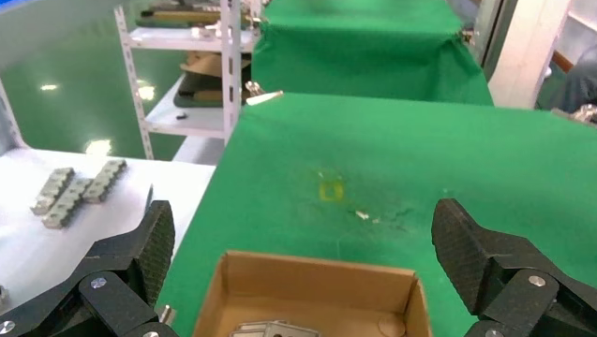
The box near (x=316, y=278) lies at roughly 15 inches from the camera.
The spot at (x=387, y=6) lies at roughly 54 inches from the camera.
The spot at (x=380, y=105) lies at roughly 29 inches from the camera.
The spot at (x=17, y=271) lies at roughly 21 inches from the camera.
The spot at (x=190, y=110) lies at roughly 64 inches from the camera.
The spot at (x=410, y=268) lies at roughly 17 inches from the camera.
